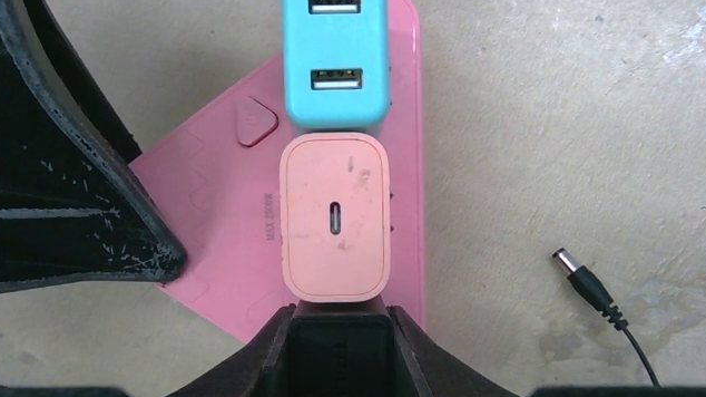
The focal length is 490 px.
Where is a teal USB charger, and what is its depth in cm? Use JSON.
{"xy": [337, 84], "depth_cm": 11.3}
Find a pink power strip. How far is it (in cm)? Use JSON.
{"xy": [209, 172], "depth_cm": 16.1}
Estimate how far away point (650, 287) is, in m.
0.180
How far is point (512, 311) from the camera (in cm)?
18.9
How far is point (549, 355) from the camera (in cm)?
18.8
